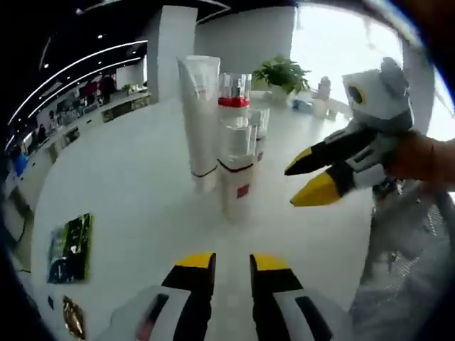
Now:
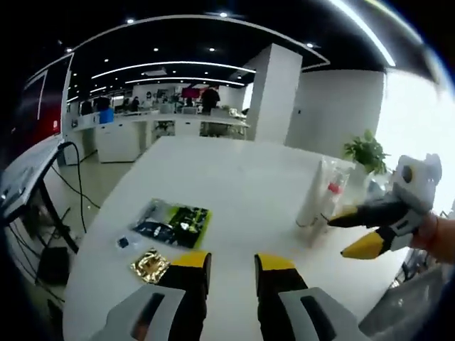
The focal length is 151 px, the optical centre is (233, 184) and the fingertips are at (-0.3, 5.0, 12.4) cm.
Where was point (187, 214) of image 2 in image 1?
[75, 231]
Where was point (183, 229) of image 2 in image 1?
[74, 254]
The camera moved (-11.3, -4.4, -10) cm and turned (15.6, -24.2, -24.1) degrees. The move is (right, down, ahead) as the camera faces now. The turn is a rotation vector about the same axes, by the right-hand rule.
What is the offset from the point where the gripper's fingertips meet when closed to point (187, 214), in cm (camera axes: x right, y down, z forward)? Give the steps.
Same point in image 1: (75, 231)
Lens distortion: too large to triangulate
Estimated depth ≈ 32.6 cm
Right of the camera ≈ -10.6 cm
Down from the camera ≈ 6.8 cm
From the fingertips = (right, down, depth) − fingertips = (-10.6, 6.8, 32.6) − (-0.3, 5.0, 12.4) = (-10.3, 1.8, 20.2) cm
Between the fingers? no
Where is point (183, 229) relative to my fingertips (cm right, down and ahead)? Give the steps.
Same point in image 1: (74, 254)
Lens distortion: too large to triangulate
Estimated depth ≈ 28.6 cm
Right of the camera ≈ -10.3 cm
Down from the camera ≈ 9.2 cm
From the fingertips = (right, down, depth) − fingertips = (-10.3, 9.2, 28.6) − (-0.3, 5.0, 12.4) = (-10.0, 4.2, 16.2) cm
Between the fingers? no
